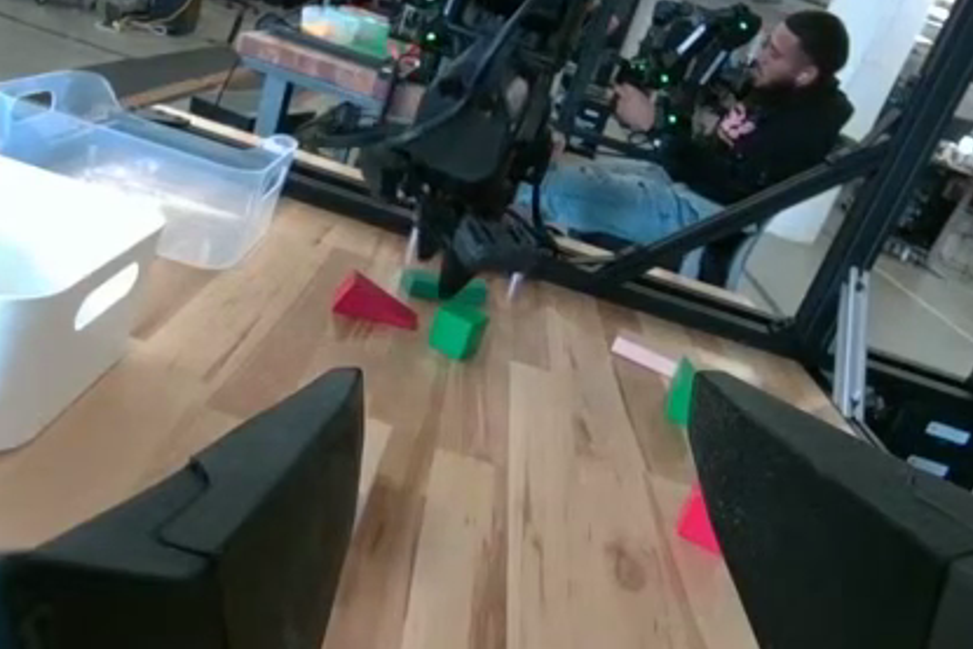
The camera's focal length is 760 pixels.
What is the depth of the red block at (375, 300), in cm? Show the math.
True size ≈ 5.4 cm
Edges: (338, 291), (408, 308)
Apparent size = √((408 − 338)² + (308 − 291)²) = 72 px
Depth = focal length × true size ÷ apparent size = 760 × 5.4 ÷ 72 = 57.0 cm
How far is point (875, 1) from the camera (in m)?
3.72
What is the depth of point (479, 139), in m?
0.47
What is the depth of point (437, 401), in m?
0.49
